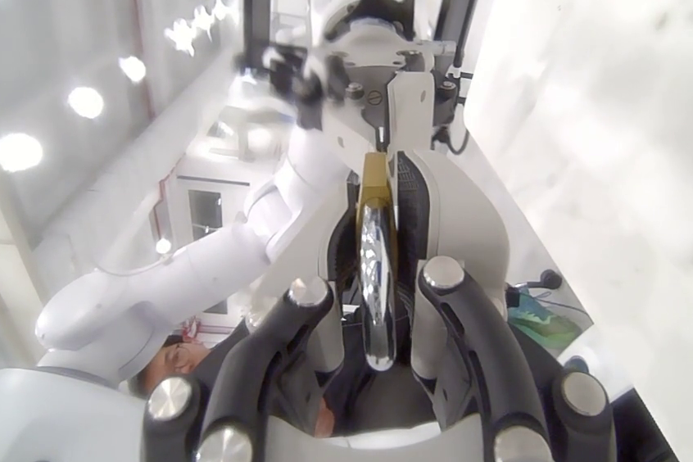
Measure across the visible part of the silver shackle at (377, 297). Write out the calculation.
Physical size ~ 4.4 cm
Edge pixels: (376, 205), (378, 370)
Apparent size = sqrt((378 - 376)**2 + (370 - 205)**2) = 165 px
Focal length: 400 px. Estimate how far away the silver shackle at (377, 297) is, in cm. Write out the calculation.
Depth = focal length * physical size / apparent size = 400 * 4.4 / 165 = 10.7 cm
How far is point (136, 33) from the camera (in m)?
4.734
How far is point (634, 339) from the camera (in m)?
0.248
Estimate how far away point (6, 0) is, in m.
3.378
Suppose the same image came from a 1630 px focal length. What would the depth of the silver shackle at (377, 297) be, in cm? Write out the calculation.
Depth = focal length * physical size / apparent size = 1630 * 4.4 / 165 = 43.5 cm
